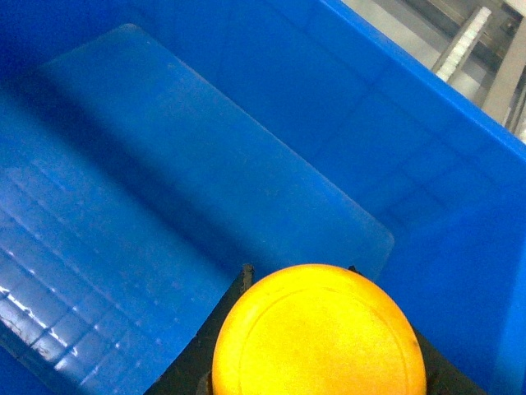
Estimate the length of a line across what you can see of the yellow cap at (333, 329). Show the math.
Real span: about 4.0 cm
Edge pixels: (220, 329), (412, 329)
Span in the image = 412 - 220 = 192 px
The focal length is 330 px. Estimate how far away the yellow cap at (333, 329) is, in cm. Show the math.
Depth = focal length * real span / span in the image = 330 * 4.0 / 192 = 6.9 cm
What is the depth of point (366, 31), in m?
0.234
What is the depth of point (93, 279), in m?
0.271
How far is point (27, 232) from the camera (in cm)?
27.0
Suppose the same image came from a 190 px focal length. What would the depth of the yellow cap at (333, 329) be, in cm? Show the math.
Depth = focal length * real span / span in the image = 190 * 4.0 / 192 = 4.0 cm
